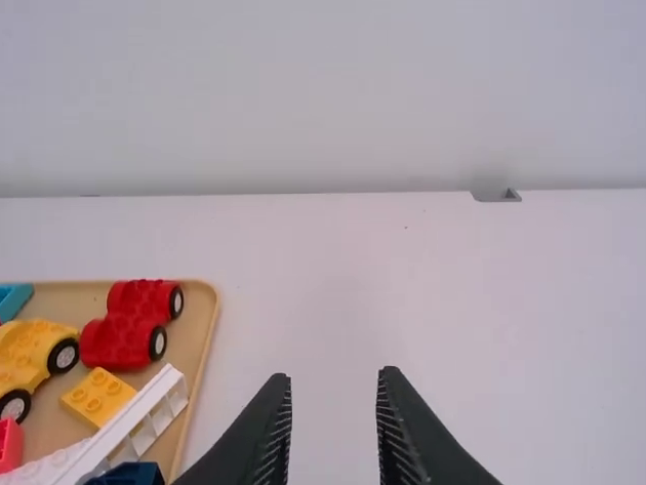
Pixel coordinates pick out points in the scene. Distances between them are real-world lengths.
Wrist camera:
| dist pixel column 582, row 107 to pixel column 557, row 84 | 5 cm. |
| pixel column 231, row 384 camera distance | 32 cm. |
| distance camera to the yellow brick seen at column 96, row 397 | 29 cm. |
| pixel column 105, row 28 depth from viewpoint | 47 cm. |
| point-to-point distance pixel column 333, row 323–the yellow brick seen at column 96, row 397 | 20 cm. |
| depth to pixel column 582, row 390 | 31 cm. |
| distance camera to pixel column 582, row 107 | 53 cm. |
